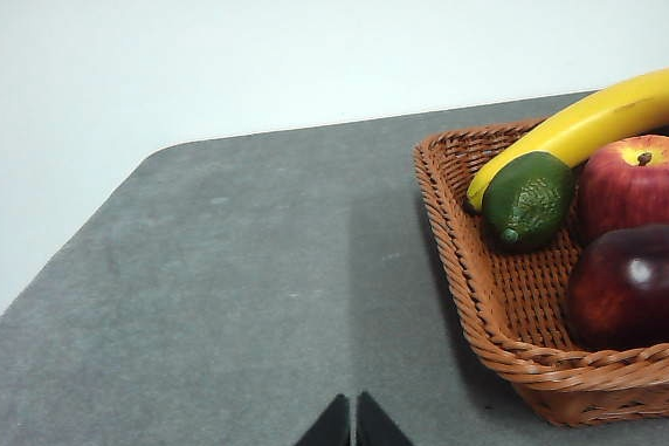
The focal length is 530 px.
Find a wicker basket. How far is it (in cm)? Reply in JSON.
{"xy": [507, 295], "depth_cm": 32.8}
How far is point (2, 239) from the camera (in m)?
0.777
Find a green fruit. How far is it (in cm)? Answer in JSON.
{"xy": [528, 198], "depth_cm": 33.7}
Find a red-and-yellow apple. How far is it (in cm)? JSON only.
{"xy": [642, 180], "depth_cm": 30.2}
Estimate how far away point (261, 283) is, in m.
0.396
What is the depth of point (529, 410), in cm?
26.4
